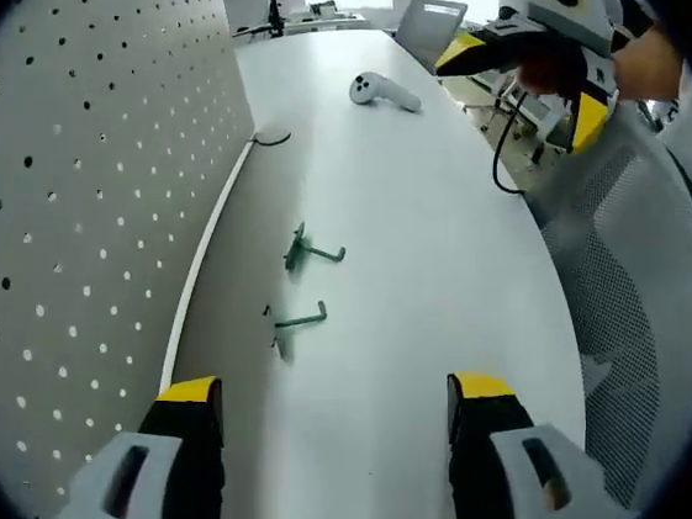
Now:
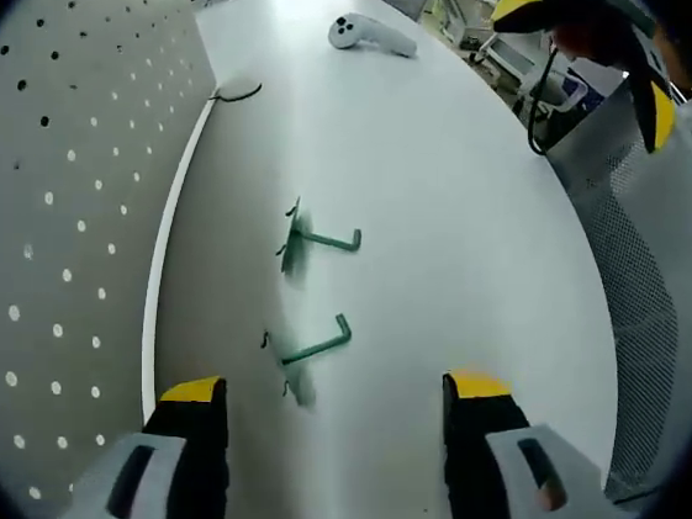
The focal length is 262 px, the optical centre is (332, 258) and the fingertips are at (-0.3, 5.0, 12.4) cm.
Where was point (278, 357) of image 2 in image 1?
[273, 322]
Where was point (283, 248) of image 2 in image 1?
[288, 253]
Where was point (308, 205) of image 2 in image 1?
[312, 229]
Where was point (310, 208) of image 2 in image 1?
[313, 231]
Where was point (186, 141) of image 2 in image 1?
[226, 178]
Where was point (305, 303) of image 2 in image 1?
[298, 293]
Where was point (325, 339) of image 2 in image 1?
[307, 315]
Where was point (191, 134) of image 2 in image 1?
[231, 173]
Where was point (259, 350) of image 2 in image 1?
[261, 317]
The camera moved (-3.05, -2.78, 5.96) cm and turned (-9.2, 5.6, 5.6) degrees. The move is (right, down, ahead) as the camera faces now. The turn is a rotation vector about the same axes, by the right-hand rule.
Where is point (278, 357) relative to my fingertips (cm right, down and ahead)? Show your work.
In image 1: (273, 322)
Lens distortion: small
Corrected for the turn = (273, 322) rotated by (9.2, -5.6, -5.6) degrees = (252, 286)
Shift in y = 286 - 357 = -71 px
Pixels from centre = 286 - 258 = 28 px
Depth = (focal length * move down - pixels from centre * move ahead) / shift = (262 * (-2.78) - 28 * 5.96) / (-71) = (-728.36 - 166.88) / (-71) = -895.24 / (-71) = 12.6 cm
Right of the camera: about -2.8 cm
Down from the camera: about 5.1 cm
Offset = (right, down, depth) - fingertips = (-2.8, 5.1, 12.6) - (-0.3, 5.0, 12.4) = (-2.5, 0.1, 0.2) cm
Between the fingers? maybe
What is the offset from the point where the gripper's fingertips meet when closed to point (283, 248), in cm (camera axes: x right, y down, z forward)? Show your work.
In image 1: (288, 253)
Lens distortion: small
Corrected for the turn = (288, 253) rotated by (9.2, -5.6, -5.6) degrees = (258, 216)
Shift in y = 216 - 248 = -32 px
Pixels from centre = 216 - 258 = -42 px
Depth = (focal length * move down - pixels from centre * move ahead) / shift = (262 * (-2.78) - (-42) * 5.96) / (-32) = (-728.36 - (-250.32)) / (-32) = -478.04 / (-32) = 14.9 cm
Right of the camera = (x - centre x) * depth / focal length = (283 - 332) * 14.9 / 262 = -2.8 cm
Down from the camera = (y - centre y) * depth / focal length = (248 - 258) * 14.9 / 262 = -0.6 cm
Offset = (right, down, depth) - fingertips = (-2.8, -0.6, 14.9) - (-0.3, 5.0, 12.4) = (-2.5, -5.6, 2.5) cm
Between the fingers? no
